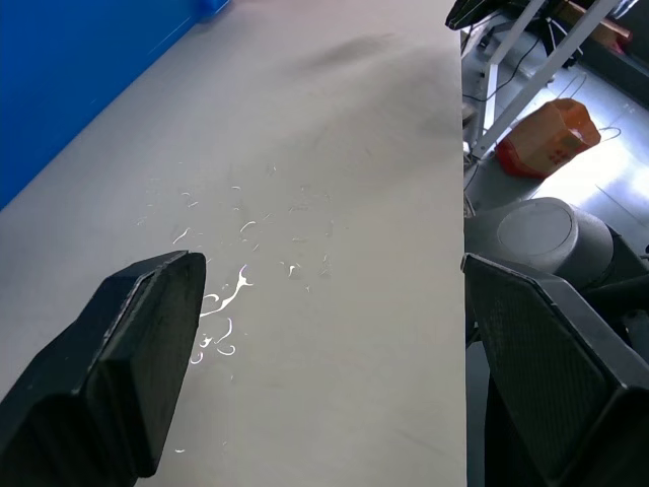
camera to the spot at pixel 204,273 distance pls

Looks like 10.0 cm.

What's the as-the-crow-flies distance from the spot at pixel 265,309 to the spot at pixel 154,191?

Estimated: 7.8 cm.

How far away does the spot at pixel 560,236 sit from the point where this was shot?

That's 30.8 cm.

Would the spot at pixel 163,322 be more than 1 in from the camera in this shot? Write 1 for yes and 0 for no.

1

